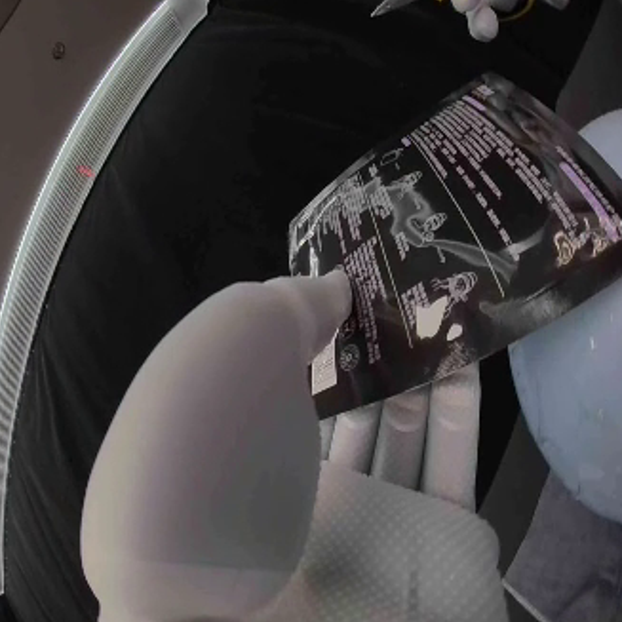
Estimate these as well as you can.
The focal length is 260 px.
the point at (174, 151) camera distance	87 centimetres.
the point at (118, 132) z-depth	96 centimetres.
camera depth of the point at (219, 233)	76 centimetres.
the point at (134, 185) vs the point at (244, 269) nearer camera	The point at (244, 269).
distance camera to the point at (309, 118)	79 centimetres.
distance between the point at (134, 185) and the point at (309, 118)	75 centimetres.
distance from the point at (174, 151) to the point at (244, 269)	57 centimetres.
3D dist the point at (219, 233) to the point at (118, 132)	88 centimetres.
